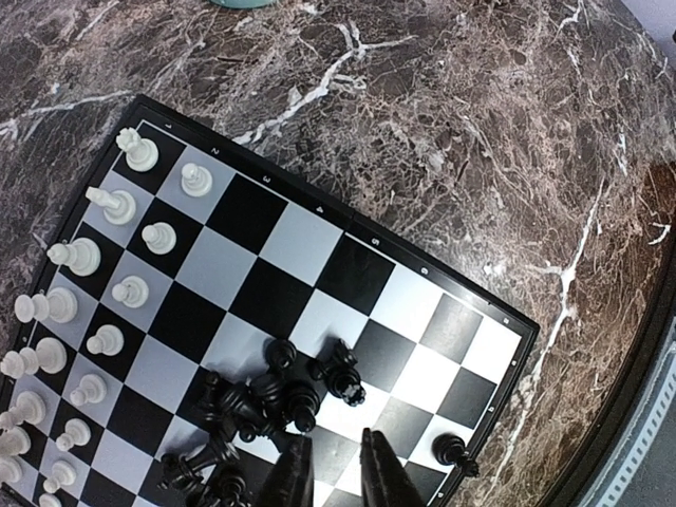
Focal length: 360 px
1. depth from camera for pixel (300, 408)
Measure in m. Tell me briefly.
About 0.161 m.
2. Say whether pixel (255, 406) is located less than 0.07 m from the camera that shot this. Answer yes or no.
No.
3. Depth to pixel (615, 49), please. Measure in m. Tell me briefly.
0.267 m.
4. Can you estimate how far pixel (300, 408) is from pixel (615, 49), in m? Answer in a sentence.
The distance is about 0.458 m.
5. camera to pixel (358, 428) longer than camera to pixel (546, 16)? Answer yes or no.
No.
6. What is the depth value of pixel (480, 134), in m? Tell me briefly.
Close to 0.223 m.
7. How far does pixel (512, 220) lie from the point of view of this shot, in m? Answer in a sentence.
The depth is 0.222 m.
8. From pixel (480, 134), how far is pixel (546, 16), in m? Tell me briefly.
~0.181 m
